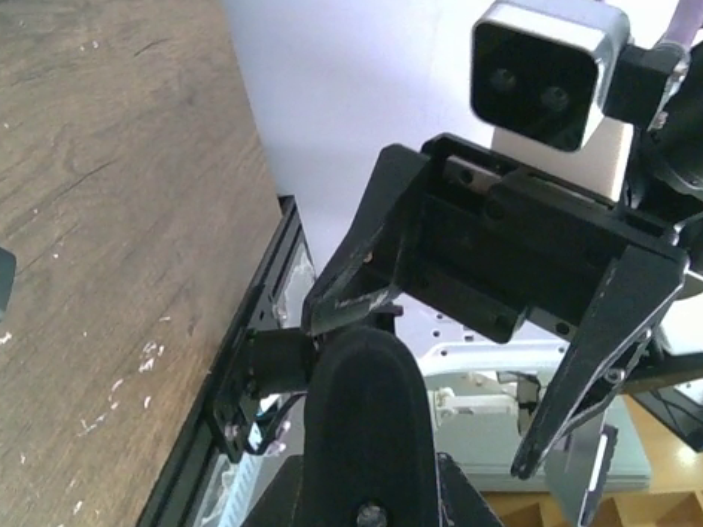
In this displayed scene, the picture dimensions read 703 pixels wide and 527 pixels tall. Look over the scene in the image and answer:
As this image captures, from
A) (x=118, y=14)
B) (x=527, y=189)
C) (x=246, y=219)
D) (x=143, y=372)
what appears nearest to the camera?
(x=527, y=189)

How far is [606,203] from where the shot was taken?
219mm

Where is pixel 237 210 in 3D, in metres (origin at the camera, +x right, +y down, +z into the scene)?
(-0.119, -0.055, 0.616)

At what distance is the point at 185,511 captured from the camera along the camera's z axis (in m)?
0.431

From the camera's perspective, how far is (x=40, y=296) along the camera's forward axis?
0.318 m

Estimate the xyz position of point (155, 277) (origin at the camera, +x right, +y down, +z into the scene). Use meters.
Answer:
(-0.146, 0.011, 0.438)

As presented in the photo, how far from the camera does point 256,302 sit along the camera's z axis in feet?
2.005

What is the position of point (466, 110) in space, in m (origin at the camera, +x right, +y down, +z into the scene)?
(0.147, -0.195, 0.745)

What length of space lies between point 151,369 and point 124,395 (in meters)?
0.036

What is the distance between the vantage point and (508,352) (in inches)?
20.35

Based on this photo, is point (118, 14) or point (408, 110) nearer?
point (118, 14)

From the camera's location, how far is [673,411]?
76.1 cm

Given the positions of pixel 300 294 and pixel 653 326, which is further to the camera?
pixel 300 294

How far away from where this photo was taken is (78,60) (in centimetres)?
38.0

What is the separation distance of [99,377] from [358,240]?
0.767ft

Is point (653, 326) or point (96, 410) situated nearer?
point (653, 326)

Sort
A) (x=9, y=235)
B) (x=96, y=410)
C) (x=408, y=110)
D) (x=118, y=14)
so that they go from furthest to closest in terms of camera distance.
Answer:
(x=408, y=110)
(x=118, y=14)
(x=96, y=410)
(x=9, y=235)

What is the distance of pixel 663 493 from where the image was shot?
3.482 metres

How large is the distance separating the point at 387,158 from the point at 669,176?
0.413 feet

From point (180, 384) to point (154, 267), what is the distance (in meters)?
0.094

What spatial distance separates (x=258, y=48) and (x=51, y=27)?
0.384 m

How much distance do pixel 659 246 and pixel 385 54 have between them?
0.583m

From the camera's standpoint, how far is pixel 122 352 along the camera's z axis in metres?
0.385
